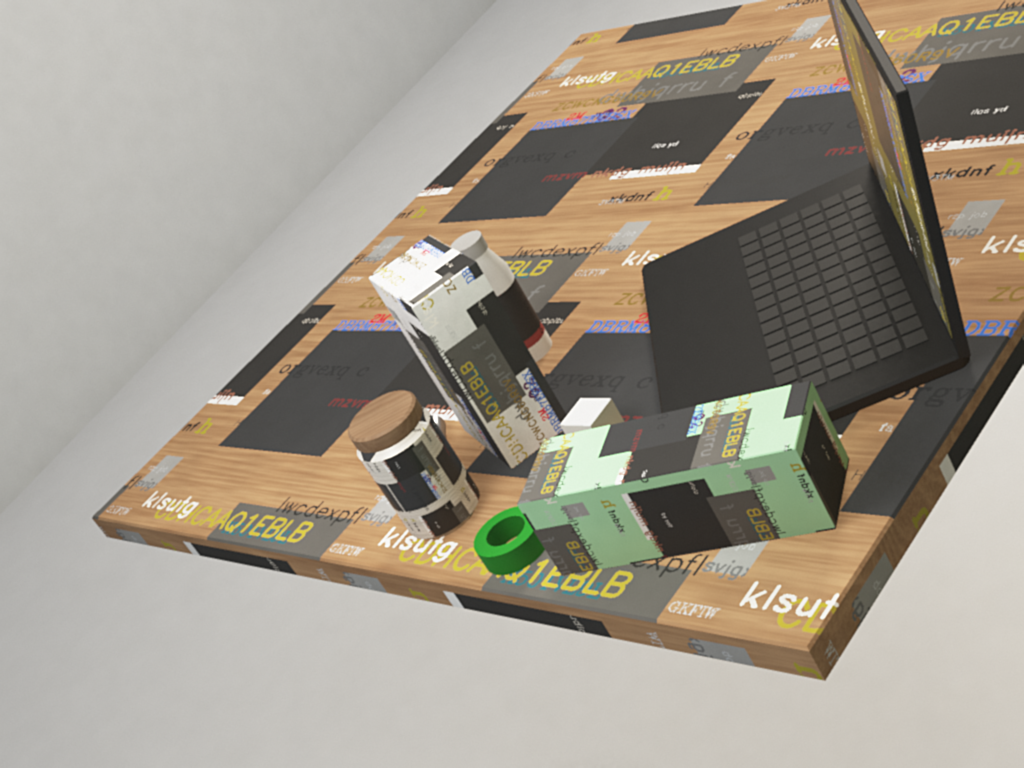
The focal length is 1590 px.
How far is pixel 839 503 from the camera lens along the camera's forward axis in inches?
40.59

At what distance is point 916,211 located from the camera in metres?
1.067

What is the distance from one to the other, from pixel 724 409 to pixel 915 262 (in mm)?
243

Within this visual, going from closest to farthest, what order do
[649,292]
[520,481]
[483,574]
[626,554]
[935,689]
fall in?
[626,554], [483,574], [520,481], [649,292], [935,689]

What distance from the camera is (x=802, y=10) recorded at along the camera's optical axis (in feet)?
5.685

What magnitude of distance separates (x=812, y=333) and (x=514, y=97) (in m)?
3.146

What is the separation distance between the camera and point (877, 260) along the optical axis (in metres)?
1.227

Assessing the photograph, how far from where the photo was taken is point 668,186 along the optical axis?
60.67 inches

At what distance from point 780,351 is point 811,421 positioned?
17.7cm

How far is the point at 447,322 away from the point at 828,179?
402 millimetres

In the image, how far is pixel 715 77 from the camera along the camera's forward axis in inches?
66.94

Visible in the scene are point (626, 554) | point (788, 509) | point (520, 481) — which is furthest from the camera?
point (520, 481)

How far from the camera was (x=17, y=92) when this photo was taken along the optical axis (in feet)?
12.292

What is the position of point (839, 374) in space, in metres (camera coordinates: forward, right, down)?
(1.128, 0.233, -0.007)

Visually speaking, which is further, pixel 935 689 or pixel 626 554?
pixel 935 689

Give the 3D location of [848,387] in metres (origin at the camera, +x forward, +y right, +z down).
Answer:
(1.112, 0.236, 0.002)

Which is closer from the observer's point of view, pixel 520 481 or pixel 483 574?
pixel 483 574

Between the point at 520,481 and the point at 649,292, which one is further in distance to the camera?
the point at 649,292

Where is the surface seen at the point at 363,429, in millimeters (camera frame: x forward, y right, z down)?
(1198, -112, 34)

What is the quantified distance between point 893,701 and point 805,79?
2.539 ft

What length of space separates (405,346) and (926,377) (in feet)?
1.949

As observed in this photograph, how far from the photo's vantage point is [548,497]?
1.073 meters

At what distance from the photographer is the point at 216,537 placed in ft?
4.631
